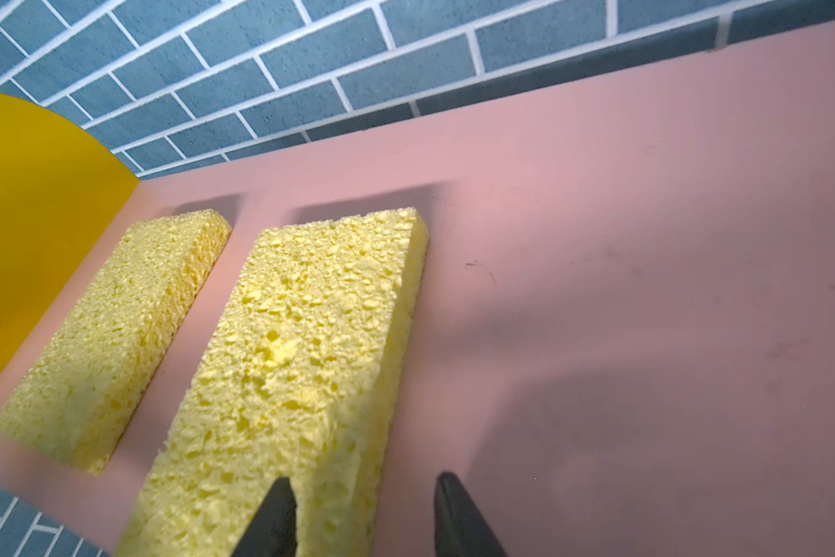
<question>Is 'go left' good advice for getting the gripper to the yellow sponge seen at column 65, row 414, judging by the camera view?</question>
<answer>Yes</answer>
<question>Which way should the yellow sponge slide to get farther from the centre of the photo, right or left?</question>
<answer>Left</answer>
